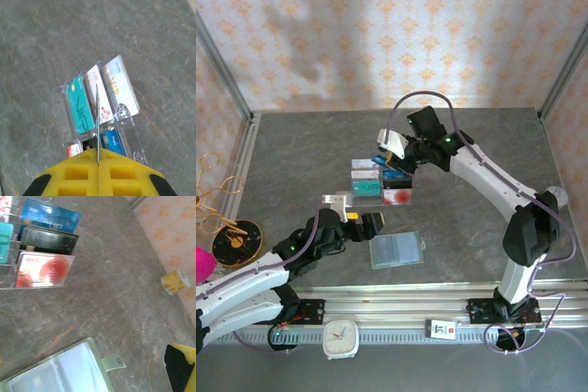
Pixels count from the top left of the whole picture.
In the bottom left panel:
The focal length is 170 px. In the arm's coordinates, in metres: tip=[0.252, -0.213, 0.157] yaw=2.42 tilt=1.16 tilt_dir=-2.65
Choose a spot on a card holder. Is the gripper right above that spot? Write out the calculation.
Card holder: at (59, 372)
Spot straight below the gripper: (2, 378)
Gap right in the image ≈ 0.071 m
Gap up in the image ≈ 0.012 m
Image right, in the arm's axes = (cos(yaw), sin(yaw)) = (cos(2.42), sin(2.42)) = (-0.751, 0.661)
Image up, in the arm's axes = (-sin(yaw), cos(yaw)) = (-0.661, -0.751)
Move = gap right × image right + gap up × image up = 0.071 × (-0.751, 0.661) + 0.012 × (-0.661, -0.751) = (-0.061, 0.038) m
New position = tip + move = (0.252, -0.213) + (-0.061, 0.038) = (0.191, -0.175) m
Distance to move = √((-0.061)² + 0.038²) = 0.072 m
Lined up (within 0.02 m)? 0.072 ≥ 0.02, so no
